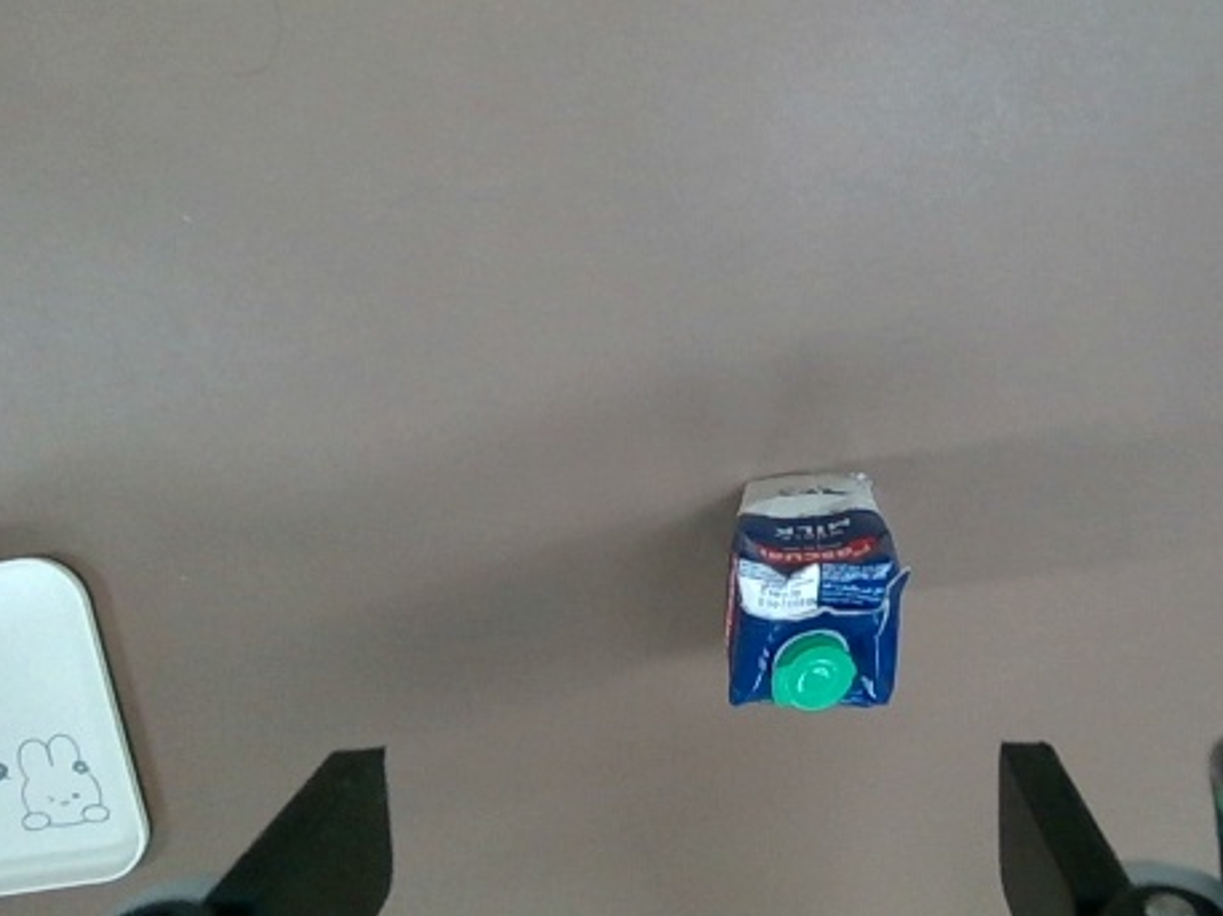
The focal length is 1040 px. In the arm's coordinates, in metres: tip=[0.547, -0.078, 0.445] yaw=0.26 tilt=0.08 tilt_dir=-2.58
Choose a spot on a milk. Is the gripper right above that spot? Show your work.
Milk: pixel (815, 594)
Spot straight below the gripper: (794, 381)
Offset right in the picture ≈ 0.015 m
Offset up in the picture ≈ -0.059 m
Picture right, in the arm's axes = (cos(yaw), sin(yaw)) = (cos(0.26), sin(0.26)) = (0.966, 0.257)
Picture up, in the arm's axes = (-sin(yaw), cos(yaw)) = (-0.257, 0.966)
Move = offset right × picture right + offset up × picture up = 0.015 × (0.966, 0.257) + (-0.059) × (-0.257, 0.966) = (0.030, -0.053) m
Goal = tip + move = (0.547, -0.078) + (0.030, -0.053) = (0.577, -0.131) m
Length of the move = √(0.030² + (-0.053)²) = 0.061 m
Lined up (within 0.02 m)? 0.061 ≥ 0.02, so no
